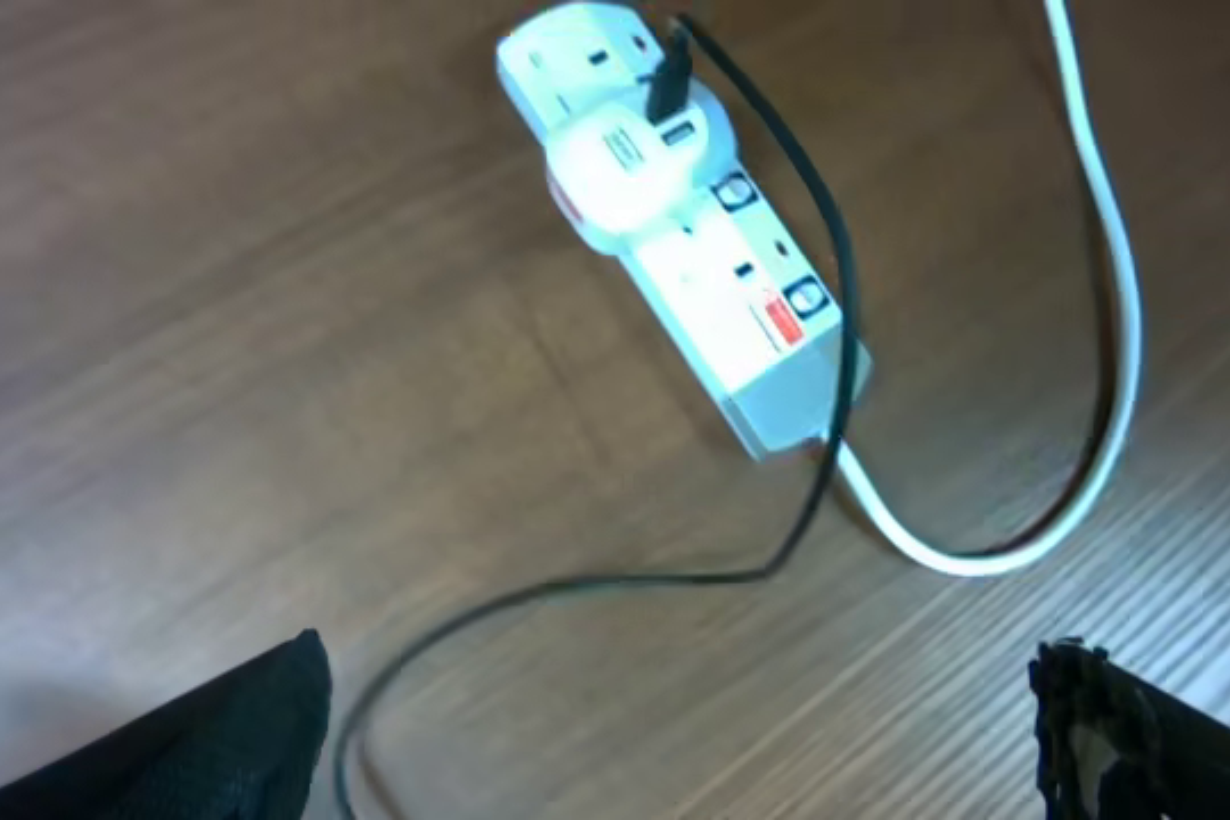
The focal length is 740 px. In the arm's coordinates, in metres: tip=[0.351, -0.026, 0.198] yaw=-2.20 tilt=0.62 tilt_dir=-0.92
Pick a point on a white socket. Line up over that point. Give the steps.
White socket: at (691, 240)
Spot straight below the gripper: (582, 574)
Error right in the picture: about 0.038 m
Error up in the picture: about 0.134 m
Picture right, in the arm's axes = (cos(yaw), sin(yaw)) = (cos(-2.20), sin(-2.20)) = (-0.589, -0.808)
Picture up, in the arm's axes = (-sin(yaw), cos(yaw)) = (0.808, -0.589)
Move = error right * picture right + error up * picture up = 0.038 * (-0.589, -0.808) + 0.134 * (0.808, -0.589) = (0.086, -0.110) m
New position = tip + move = (0.351, -0.026) + (0.086, -0.110) = (0.437, -0.136) m
Length of the move = sqrt(0.086^2 + (-0.110)^2) = 0.140 m
Lined up before moving (within 0.02 m)? 0.140 >= 0.02, so no
